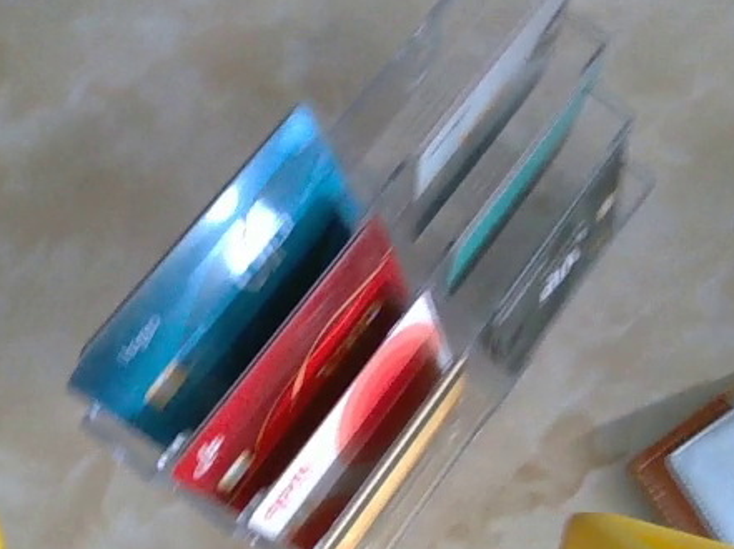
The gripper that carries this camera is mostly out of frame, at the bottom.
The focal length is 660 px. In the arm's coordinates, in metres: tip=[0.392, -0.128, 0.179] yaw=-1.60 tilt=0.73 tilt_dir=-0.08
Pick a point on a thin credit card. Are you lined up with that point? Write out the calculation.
Thin credit card: pixel (265, 420)
Going straight down, the gripper lands at: (264, 515)
Offset right in the image: about 0.000 m
Offset up in the image: about 0.026 m
Image right, in the arm's axes = (cos(yaw), sin(yaw)) = (cos(-1.60), sin(-1.60)) = (-0.029, -1.000)
Image up, in the arm's axes = (-sin(yaw), cos(yaw)) = (1.000, -0.029)
Move = offset right * image right + offset up * image up = 0.000 * (-0.029, -1.000) + 0.026 * (1.000, -0.029) = (0.026, -0.001) m
Target = tip + move = (0.392, -0.128) + (0.026, -0.001) = (0.418, -0.129) m
Length of the move = sqrt(0.026^2 + (-0.001)^2) = 0.026 m
Lined up (within 0.02 m)? 0.026 >= 0.02, so no
